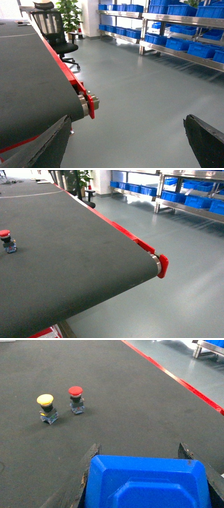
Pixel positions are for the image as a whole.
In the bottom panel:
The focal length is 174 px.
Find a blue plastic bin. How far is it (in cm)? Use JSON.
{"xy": [146, 486], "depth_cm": 5.9}
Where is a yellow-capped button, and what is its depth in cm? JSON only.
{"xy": [47, 408], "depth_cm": 45.4}
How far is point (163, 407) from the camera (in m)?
0.592
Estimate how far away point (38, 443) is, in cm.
43.2
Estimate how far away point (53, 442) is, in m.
0.436
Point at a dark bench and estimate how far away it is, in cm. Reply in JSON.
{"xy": [125, 387], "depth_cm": 67.8}
